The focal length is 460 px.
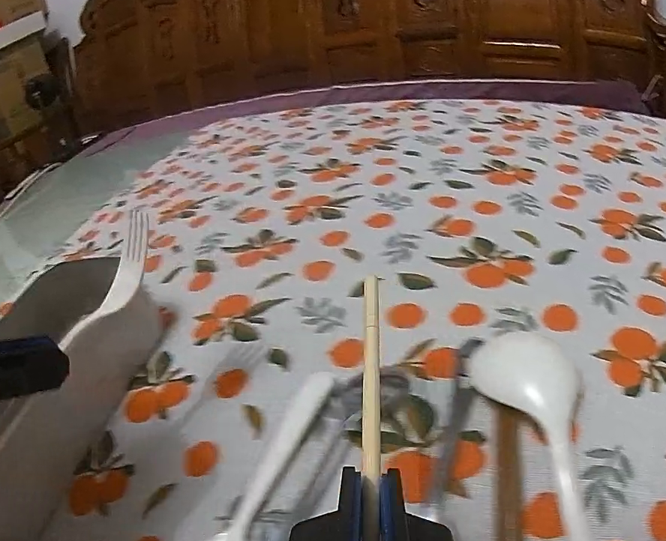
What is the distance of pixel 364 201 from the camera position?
385mm

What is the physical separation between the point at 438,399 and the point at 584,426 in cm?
7.1

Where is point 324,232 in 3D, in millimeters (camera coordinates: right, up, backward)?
(-7, 29, -357)

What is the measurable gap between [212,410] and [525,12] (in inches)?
46.87

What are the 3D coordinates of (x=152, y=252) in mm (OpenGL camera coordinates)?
(-165, 22, -403)

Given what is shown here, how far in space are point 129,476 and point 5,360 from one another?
0.103m

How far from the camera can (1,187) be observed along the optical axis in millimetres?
1540

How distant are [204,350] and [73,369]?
83 millimetres

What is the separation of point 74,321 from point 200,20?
55.72 inches

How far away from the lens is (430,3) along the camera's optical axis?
3.546 feet

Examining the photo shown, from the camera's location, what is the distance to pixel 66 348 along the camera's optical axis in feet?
0.731

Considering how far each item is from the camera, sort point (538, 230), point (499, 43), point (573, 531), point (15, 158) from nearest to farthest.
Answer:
point (573, 531), point (538, 230), point (499, 43), point (15, 158)

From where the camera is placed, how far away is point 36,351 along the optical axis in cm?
15.6

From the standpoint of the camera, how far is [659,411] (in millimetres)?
169

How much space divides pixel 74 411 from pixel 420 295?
0.214m

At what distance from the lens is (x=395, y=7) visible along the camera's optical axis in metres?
1.126

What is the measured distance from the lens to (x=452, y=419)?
19.6cm

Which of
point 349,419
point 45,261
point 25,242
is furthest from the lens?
point 25,242

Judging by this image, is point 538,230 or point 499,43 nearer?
point 538,230

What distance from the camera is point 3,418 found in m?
0.188

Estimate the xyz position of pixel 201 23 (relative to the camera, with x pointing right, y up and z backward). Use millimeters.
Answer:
(-457, 876, -1397)

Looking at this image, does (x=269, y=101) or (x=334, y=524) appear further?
(x=269, y=101)

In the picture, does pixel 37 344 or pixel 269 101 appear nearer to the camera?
pixel 37 344
